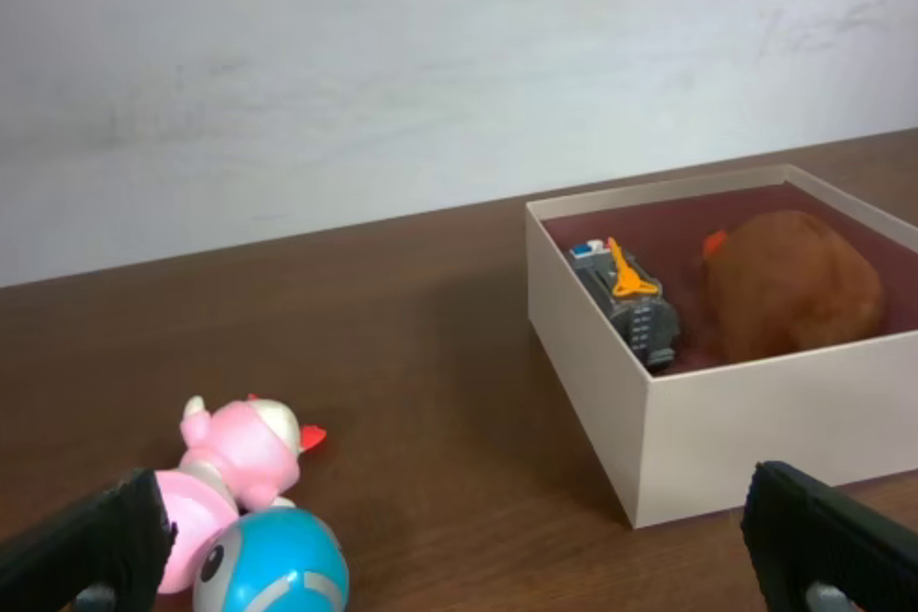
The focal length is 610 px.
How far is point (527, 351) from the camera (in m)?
0.42
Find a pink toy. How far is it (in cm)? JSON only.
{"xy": [247, 441], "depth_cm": 30.4}
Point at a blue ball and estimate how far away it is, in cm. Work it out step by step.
Location: (271, 571)
Endpoints: (204, 562), (344, 562)
Apparent size = 344 - 204 = 140 px
True size ≈ 5.2 cm
Depth = focal length · true size / apparent size = 610 · 5.2 / 140 = 22.7 cm
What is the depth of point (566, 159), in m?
0.65
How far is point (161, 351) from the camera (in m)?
0.46
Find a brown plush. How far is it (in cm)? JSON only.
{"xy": [793, 290], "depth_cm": 33.1}
